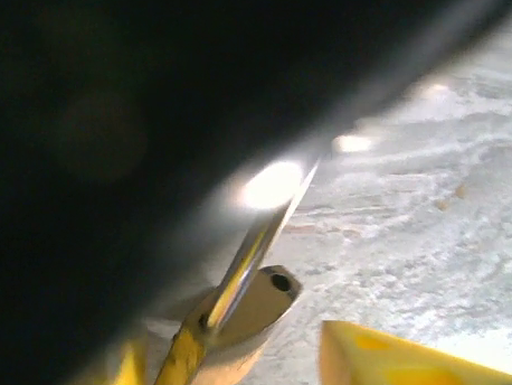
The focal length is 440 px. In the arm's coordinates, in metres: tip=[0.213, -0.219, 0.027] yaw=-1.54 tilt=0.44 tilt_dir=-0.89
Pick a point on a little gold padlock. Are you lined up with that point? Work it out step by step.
Little gold padlock: at (236, 340)
Where the gripper would land: (230, 343)
Error right in the picture ≈ 0.001 m
Error up in the picture ≈ 0.002 m
Picture right, in the arm's axes = (cos(yaw), sin(yaw)) = (cos(-1.54), sin(-1.54)) = (0.031, -1.000)
Picture up, in the arm's axes = (-sin(yaw), cos(yaw)) = (1.000, 0.031)
Move = error right × picture right + error up × picture up = 0.001 × (0.031, -1.000) + 0.002 × (1.000, 0.031) = (0.002, -0.001) m
New position = tip + move = (0.213, -0.219) + (0.002, -0.001) = (0.215, -0.220) m
Distance to move = √(0.002² + (-0.001)²) = 0.002 m
Lined up (within 0.02 m)? 0.002 < 0.02, so yes
